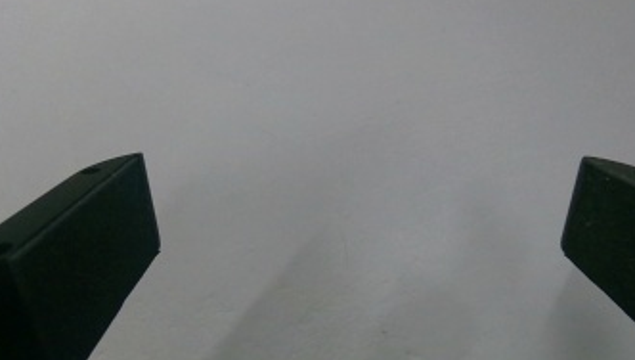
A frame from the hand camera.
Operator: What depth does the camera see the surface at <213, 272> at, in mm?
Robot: Estimated at 138 millimetres.
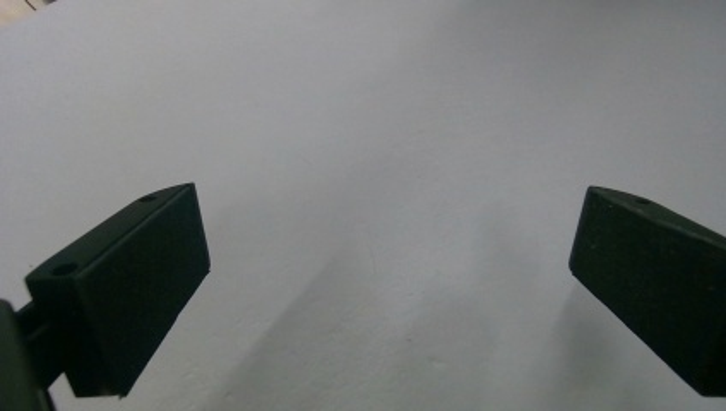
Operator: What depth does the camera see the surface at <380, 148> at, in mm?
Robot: Estimated at 165 millimetres.
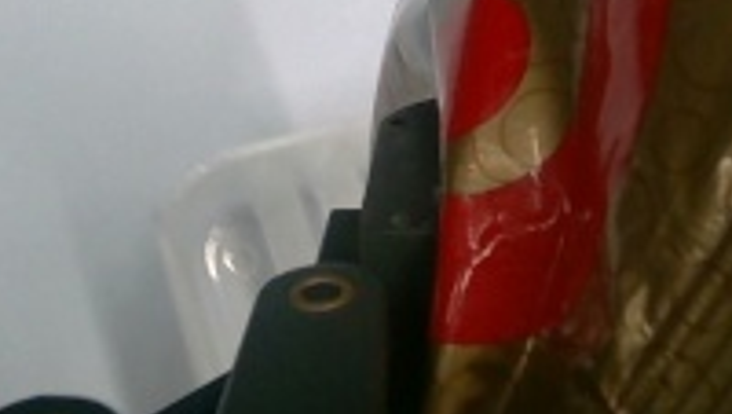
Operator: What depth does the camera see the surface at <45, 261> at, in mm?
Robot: Estimated at 305 millimetres.
